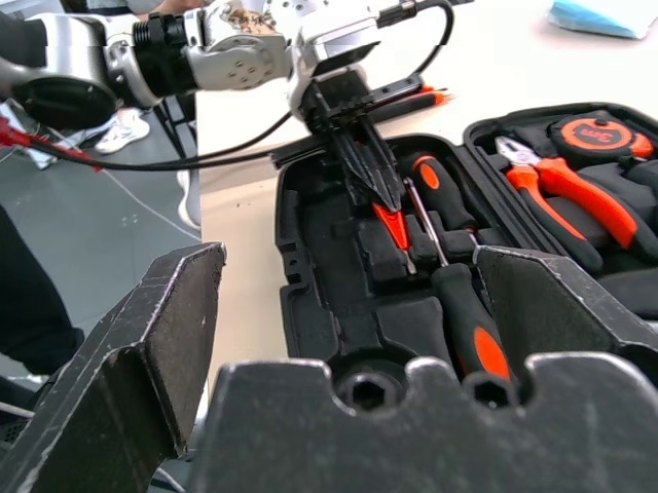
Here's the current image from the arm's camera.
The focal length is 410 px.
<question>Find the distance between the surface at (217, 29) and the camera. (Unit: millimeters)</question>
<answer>It's about 296 millimeters away.</answer>
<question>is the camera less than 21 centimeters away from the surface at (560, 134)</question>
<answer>No</answer>
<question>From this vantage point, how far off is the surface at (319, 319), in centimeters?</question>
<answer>Depth: 21.5 centimeters.</answer>
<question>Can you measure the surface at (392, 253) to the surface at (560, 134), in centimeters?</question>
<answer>roughly 17.9 centimeters</answer>
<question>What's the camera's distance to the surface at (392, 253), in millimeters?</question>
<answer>Depth: 243 millimeters.</answer>
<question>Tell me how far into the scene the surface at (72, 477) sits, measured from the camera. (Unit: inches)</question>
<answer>The surface at (72, 477) sits about 2.0 inches away.</answer>
